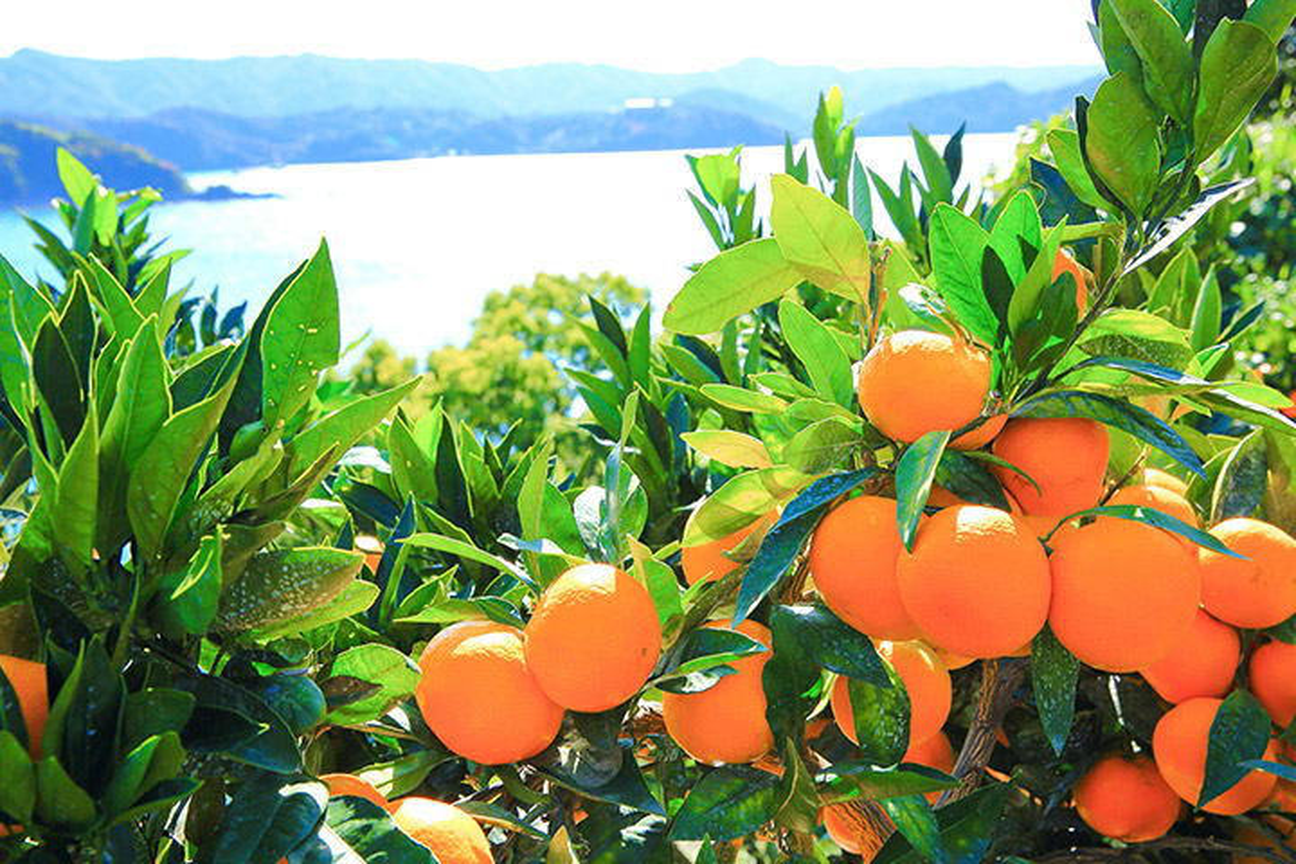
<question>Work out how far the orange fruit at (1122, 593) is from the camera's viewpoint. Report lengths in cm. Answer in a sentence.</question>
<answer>The distance between the lens and the orange fruit at (1122, 593) is 56.7 centimeters.</answer>
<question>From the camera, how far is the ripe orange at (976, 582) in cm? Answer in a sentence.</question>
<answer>The distance from the camera to the ripe orange at (976, 582) comes out to 54.2 centimeters.</answer>
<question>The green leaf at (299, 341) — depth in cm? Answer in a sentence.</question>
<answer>The distance from the camera to the green leaf at (299, 341) comes out to 56.7 centimeters.</answer>
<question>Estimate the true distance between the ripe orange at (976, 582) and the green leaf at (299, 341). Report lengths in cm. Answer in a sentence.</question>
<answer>Measured in 3D, the distance from the ripe orange at (976, 582) to the green leaf at (299, 341) is 33.2 centimeters.</answer>
